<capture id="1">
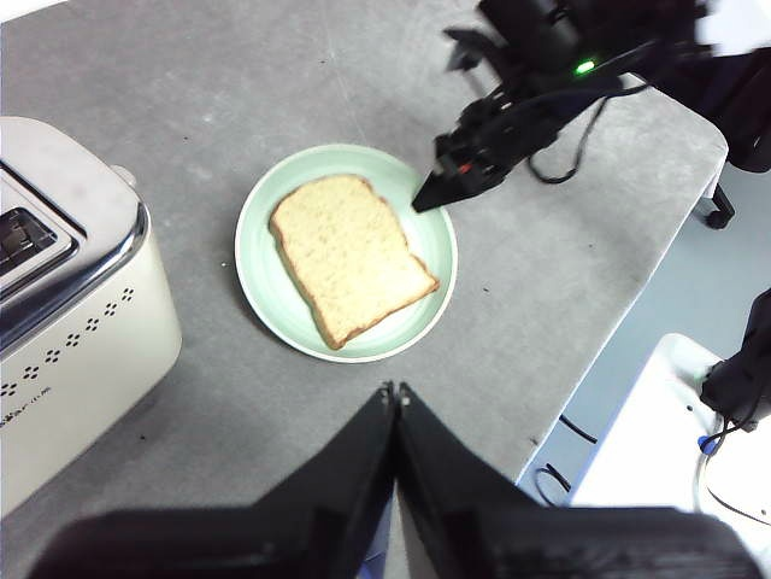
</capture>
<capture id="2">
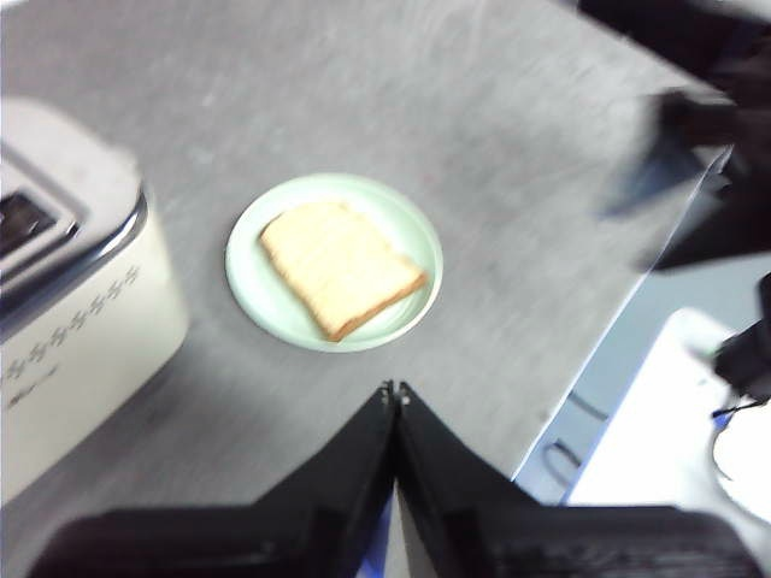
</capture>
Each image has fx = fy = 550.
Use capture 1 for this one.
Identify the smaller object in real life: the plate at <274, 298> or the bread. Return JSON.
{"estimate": "bread"}
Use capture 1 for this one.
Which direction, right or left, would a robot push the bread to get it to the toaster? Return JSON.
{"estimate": "left"}
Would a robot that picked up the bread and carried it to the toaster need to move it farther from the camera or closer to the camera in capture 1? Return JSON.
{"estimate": "closer"}
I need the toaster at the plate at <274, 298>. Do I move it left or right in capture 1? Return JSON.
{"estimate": "right"}
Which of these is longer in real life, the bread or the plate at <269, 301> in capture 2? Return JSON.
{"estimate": "plate"}
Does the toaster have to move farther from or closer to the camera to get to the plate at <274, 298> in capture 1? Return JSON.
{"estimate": "farther"}
